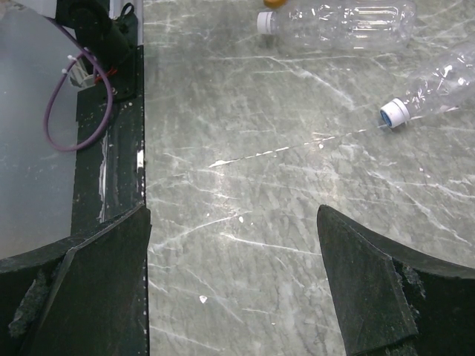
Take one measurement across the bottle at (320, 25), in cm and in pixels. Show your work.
Physical span ≈ 22.5 cm
Opposite edges: (257, 25), (413, 25)
Span in the image = 413 − 257 = 156 px
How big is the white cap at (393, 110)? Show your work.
Physical span ≈ 3.0 cm
Opposite edges: (389, 102), (400, 124)
Span in the image = √((400 − 389)² + (124 − 102)²) = 25 px
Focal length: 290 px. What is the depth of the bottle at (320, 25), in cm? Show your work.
Depth = focal length × physical span ÷ span in the image = 290 × 22.5 ÷ 156 = 41.8 cm
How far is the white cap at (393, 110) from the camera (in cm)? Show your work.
Depth = focal length × physical span ÷ span in the image = 290 × 3.0 ÷ 25 = 34.8 cm
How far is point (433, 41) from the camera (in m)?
0.404
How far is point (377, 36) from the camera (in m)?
0.425
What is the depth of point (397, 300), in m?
0.069
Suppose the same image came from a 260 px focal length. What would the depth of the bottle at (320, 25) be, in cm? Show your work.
Depth = focal length × physical span ÷ span in the image = 260 × 22.5 ÷ 156 = 37.5 cm
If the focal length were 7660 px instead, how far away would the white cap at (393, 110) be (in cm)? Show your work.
Depth = focal length × physical span ÷ span in the image = 7660 × 3.0 ÷ 25 = 919.2 cm
